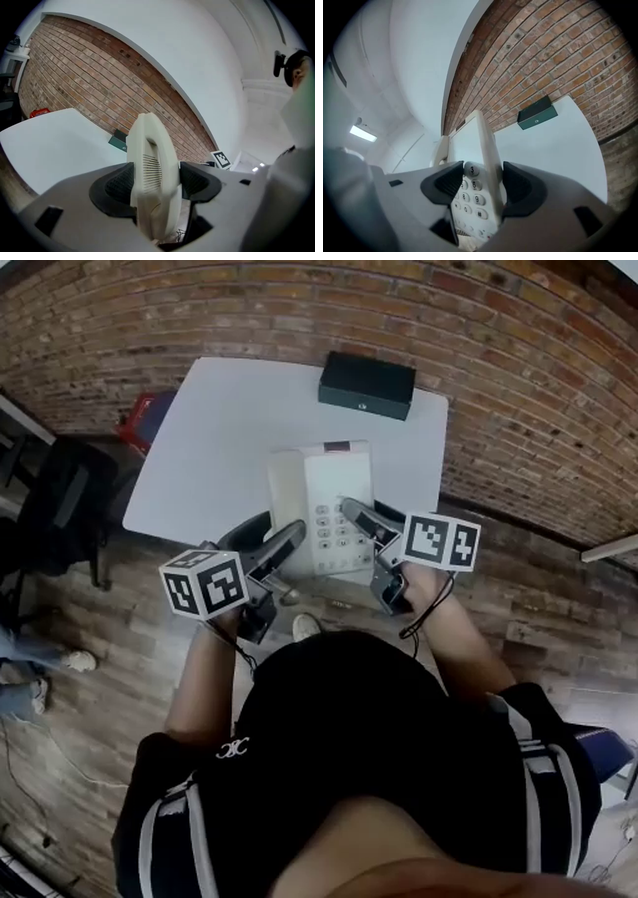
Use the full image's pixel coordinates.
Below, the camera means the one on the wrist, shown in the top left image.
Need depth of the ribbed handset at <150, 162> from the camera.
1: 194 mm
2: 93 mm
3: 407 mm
2
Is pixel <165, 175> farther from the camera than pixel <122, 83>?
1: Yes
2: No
2
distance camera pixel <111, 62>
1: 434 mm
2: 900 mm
1
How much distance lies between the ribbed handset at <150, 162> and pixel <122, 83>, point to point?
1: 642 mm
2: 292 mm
1
